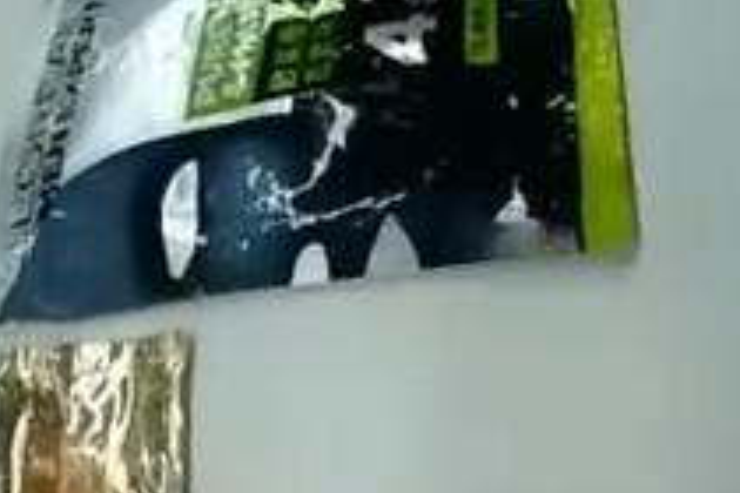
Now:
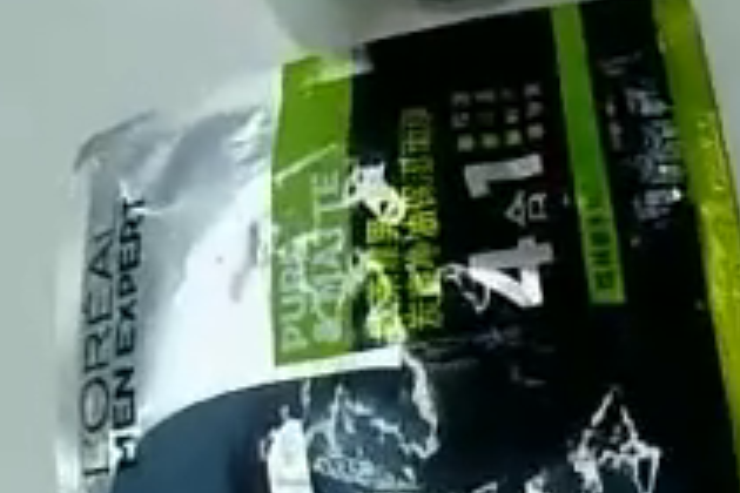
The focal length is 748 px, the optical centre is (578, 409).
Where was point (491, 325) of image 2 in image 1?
[374, 79]
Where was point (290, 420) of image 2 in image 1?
[189, 163]
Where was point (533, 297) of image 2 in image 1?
[415, 58]
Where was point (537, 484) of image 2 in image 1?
[393, 208]
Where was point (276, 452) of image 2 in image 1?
[172, 189]
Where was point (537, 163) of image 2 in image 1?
out of view
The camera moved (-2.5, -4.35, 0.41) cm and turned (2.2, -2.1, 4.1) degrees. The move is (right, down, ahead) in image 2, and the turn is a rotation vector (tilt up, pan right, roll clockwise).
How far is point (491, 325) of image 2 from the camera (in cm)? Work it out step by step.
In image 1: (374, 79)
Lens distortion: too large to triangulate
Estimated depth ~ 13.9 cm
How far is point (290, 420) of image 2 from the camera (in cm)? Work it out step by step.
In image 1: (189, 163)
Lens distortion: too large to triangulate
Estimated depth ~ 13.9 cm
